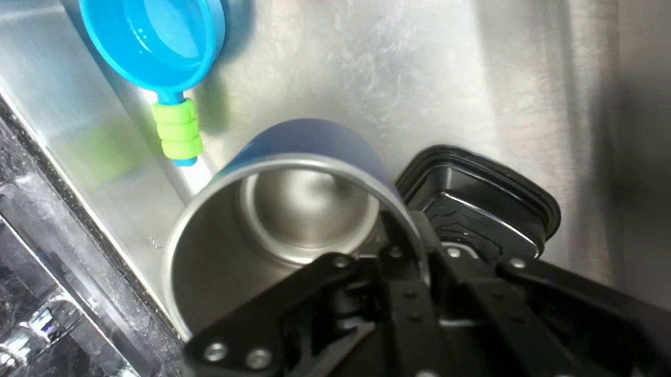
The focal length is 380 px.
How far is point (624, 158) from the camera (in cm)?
31.2
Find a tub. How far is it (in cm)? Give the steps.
Position in the image: (493, 204)
Endpoints: (461, 242), (497, 163)
Apparent size = √((497 - 461)² + (242 - 163)²) = 87 px
Physical size ≈ 7.9 cm
Distance from the camera = focal length · physical size / apparent size = 380 · 7.9 / 87 = 34.5 cm
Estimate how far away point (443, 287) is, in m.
0.12
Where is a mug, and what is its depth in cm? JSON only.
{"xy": [306, 209], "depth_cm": 22.0}
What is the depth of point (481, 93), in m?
0.32
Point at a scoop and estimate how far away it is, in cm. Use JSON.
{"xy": [158, 47], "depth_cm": 37.2}
